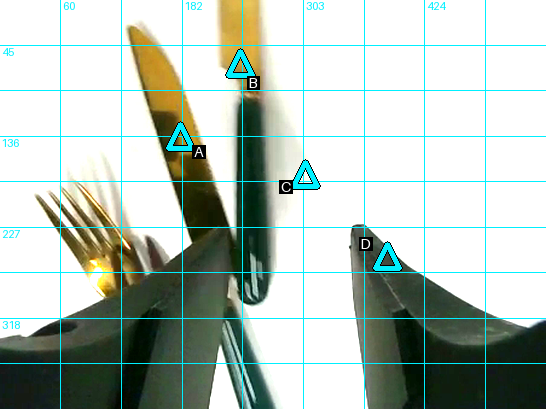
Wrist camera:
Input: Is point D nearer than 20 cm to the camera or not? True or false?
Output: true
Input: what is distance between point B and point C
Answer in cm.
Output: about 4.9 cm
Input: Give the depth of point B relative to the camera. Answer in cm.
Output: about 17.7 cm
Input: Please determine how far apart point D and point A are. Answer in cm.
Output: about 10.5 cm
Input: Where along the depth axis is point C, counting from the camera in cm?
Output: about 18.6 cm
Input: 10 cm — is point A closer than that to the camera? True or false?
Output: false
